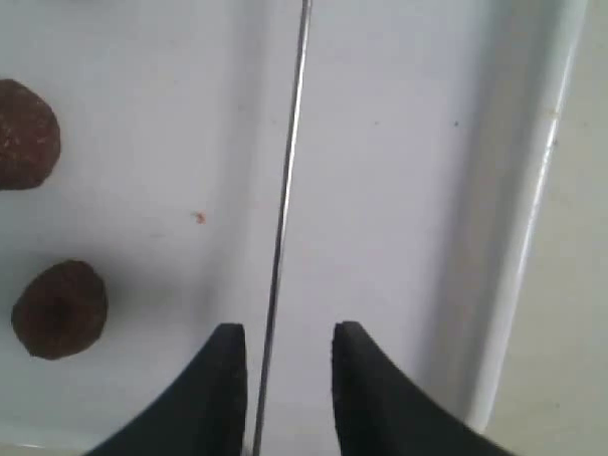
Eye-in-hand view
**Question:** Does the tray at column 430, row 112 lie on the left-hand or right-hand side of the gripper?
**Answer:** right

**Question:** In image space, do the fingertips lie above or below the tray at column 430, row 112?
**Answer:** below

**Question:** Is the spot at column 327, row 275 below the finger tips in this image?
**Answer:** no

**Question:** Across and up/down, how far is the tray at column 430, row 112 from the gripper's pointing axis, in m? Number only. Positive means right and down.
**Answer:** 0.039, -0.054

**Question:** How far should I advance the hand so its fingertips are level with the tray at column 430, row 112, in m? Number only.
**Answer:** 0.037

